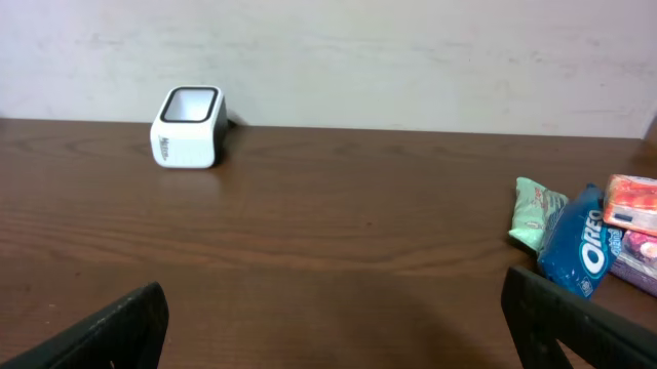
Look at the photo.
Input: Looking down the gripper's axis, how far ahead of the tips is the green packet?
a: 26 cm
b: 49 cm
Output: a
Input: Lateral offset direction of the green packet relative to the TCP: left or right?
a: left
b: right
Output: b
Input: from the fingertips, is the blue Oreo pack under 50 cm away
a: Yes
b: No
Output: a
